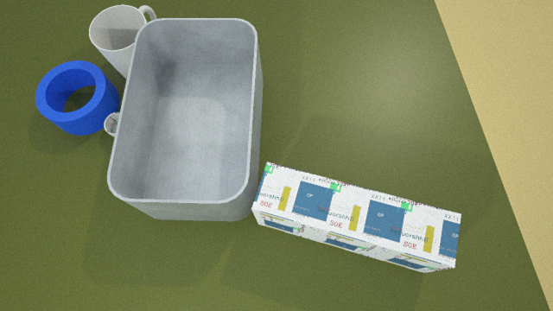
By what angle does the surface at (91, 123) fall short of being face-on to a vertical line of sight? 90°.
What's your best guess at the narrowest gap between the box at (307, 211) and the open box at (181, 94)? 1.2cm.
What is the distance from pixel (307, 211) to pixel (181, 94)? 30.1cm.
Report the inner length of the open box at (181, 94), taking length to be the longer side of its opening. 25.7cm.
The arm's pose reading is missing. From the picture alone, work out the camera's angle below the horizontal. 69°.
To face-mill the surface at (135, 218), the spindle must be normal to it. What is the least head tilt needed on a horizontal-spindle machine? 90°.
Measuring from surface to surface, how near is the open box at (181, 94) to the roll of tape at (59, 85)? 6.2cm.
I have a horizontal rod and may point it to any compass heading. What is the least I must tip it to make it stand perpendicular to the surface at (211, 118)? 90°.
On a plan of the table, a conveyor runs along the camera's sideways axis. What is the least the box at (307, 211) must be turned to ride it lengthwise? 17°.
